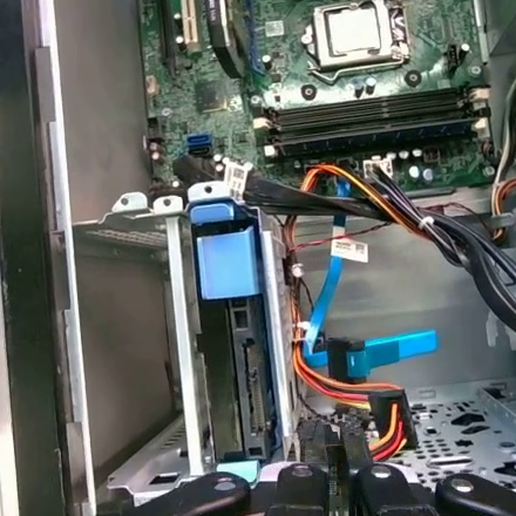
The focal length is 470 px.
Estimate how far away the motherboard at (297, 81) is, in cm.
33.7
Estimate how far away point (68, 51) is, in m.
0.246
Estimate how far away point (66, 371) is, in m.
0.181
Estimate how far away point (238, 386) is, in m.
0.193
